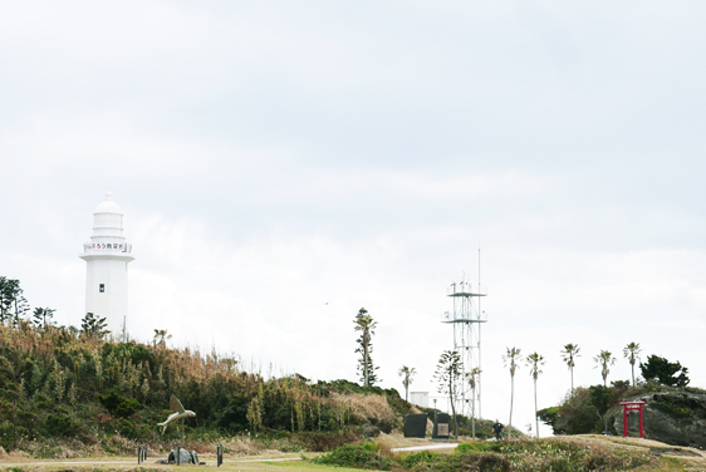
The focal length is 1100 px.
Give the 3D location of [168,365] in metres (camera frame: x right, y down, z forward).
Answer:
(-12.88, 9.15, 76.63)

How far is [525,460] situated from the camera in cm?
5714

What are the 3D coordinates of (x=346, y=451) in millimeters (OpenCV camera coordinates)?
(-378, 11504, 58256)

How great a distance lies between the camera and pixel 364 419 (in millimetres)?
75985

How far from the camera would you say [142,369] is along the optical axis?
75101 millimetres

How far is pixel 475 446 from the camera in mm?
61516

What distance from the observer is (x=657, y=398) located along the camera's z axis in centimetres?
7657

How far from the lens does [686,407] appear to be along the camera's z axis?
76.0m

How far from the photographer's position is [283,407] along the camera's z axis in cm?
7333

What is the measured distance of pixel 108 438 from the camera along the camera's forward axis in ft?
206

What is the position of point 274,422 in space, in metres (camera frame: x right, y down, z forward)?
(-5.23, 12.46, 72.84)

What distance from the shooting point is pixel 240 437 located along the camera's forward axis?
68.4m

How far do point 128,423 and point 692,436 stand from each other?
37.6 metres

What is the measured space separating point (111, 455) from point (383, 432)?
21.5m
